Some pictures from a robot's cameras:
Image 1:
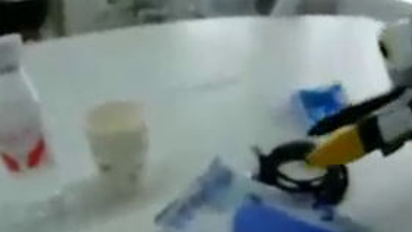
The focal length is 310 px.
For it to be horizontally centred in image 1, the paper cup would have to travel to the right.
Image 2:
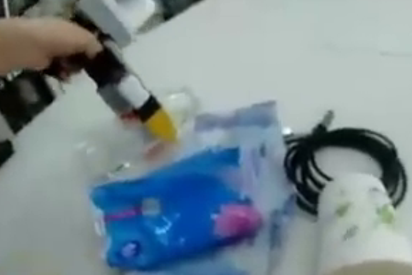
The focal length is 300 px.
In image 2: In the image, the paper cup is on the right.
